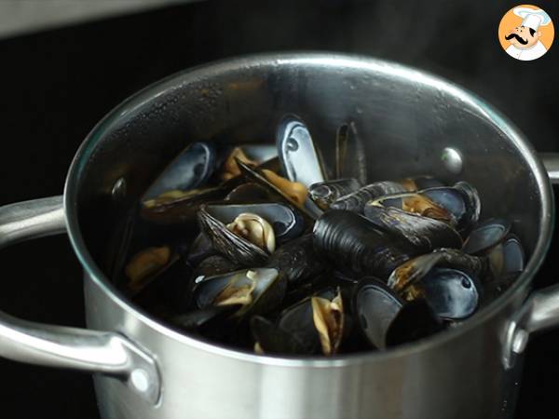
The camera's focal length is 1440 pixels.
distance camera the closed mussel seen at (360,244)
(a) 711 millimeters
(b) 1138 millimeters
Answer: a
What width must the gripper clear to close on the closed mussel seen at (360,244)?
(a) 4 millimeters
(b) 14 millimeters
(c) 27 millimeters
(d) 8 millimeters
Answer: c
